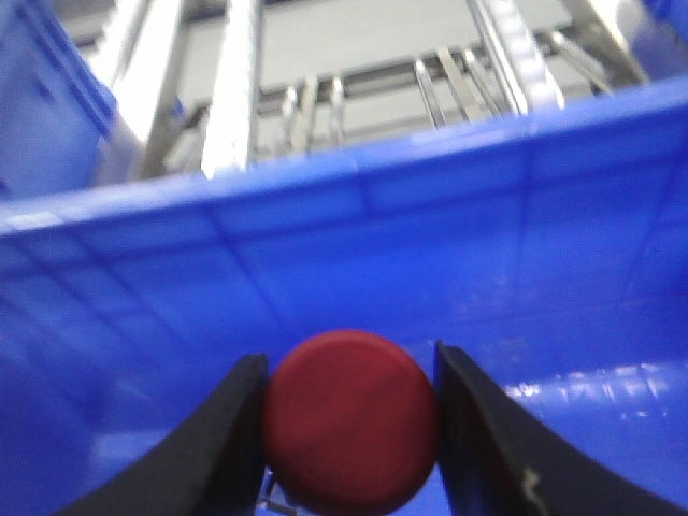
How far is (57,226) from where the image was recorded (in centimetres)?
22.9

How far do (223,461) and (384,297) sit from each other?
208 mm

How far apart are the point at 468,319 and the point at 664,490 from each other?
12.4 centimetres

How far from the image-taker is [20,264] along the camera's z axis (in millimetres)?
244

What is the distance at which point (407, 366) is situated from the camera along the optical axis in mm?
106

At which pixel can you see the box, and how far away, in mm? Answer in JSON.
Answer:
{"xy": [430, 235], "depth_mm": 245}

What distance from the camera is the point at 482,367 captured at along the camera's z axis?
31.4 cm

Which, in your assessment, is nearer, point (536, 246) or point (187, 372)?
point (536, 246)

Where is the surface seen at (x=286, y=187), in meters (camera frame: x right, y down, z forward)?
(-0.026, -0.025, 0.218)

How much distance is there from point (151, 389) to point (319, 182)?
20.9cm

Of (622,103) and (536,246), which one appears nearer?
(622,103)

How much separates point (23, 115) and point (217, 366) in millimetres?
249

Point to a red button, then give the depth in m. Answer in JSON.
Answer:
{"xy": [353, 421], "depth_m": 0.100}

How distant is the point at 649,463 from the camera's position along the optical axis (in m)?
0.269

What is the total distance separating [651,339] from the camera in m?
0.306

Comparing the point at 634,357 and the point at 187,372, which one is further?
the point at 187,372

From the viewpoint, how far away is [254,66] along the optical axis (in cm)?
58.7

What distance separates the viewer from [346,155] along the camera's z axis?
223 mm

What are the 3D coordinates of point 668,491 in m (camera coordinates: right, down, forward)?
(0.157, 0.120, 0.259)
